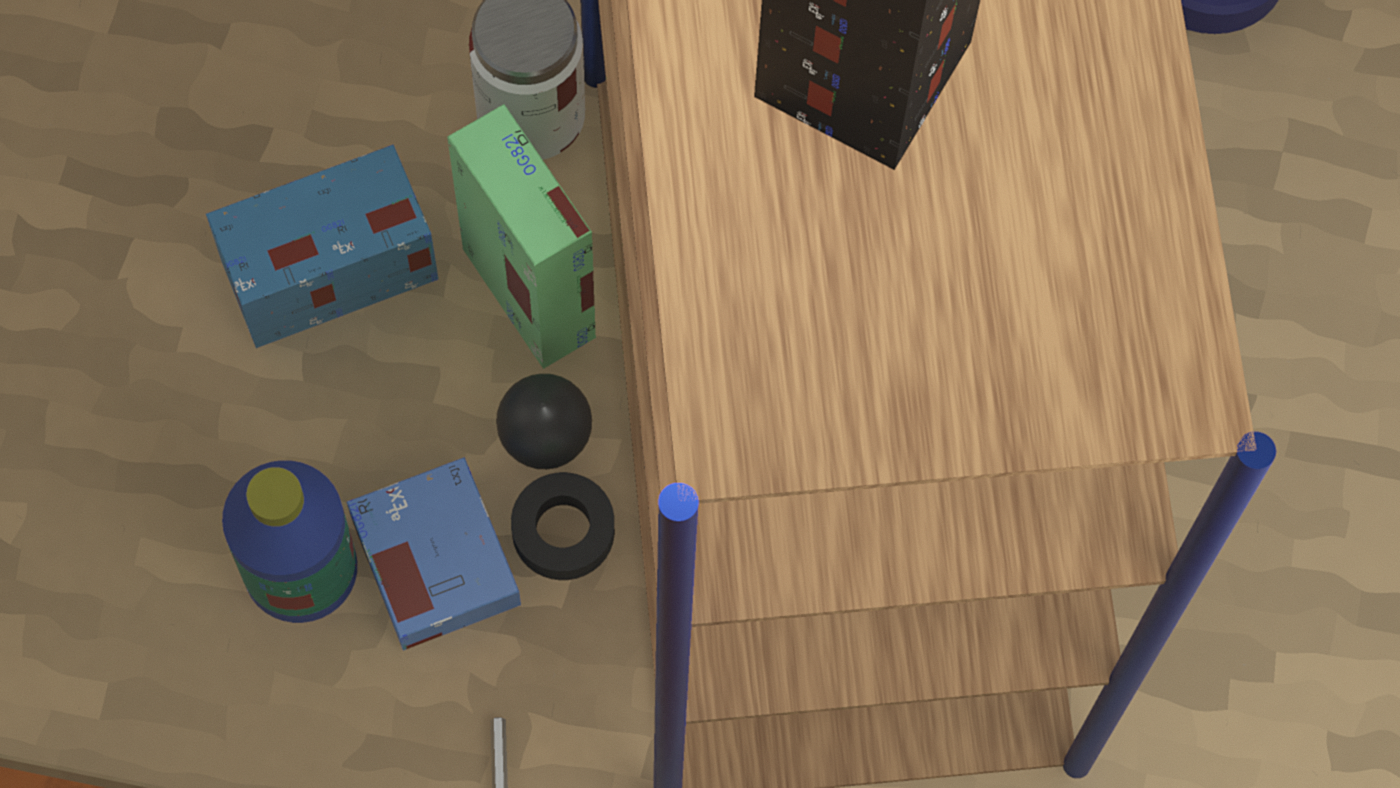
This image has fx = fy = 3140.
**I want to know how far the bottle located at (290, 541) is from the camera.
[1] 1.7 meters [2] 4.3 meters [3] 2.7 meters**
[1] 1.7 meters

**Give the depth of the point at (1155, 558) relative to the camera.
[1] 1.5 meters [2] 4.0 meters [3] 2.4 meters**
[1] 1.5 meters

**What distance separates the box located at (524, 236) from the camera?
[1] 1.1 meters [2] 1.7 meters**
[2] 1.7 meters

